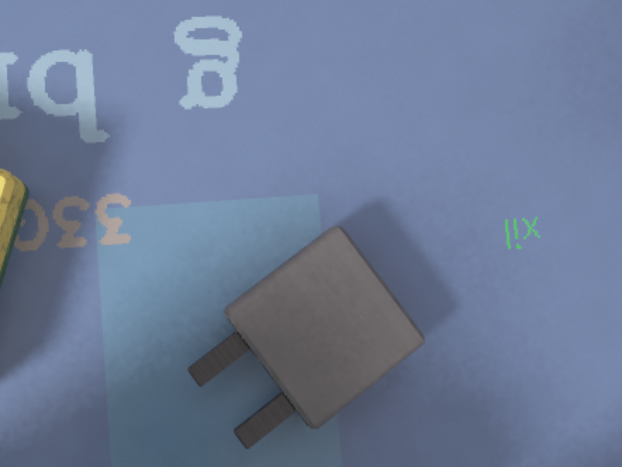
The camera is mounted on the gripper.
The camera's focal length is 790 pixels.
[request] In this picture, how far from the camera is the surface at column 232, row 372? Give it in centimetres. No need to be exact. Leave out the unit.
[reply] 23
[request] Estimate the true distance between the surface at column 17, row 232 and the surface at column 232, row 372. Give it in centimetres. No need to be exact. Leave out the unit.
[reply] 7
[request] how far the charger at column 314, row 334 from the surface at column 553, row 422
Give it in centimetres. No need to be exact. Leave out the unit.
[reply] 8
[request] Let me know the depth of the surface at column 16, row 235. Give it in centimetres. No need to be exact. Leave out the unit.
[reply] 22
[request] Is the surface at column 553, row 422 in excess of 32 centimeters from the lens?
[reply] No
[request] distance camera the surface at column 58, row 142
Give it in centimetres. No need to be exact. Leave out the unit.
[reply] 23
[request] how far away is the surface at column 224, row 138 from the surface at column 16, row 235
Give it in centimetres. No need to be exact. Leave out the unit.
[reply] 7
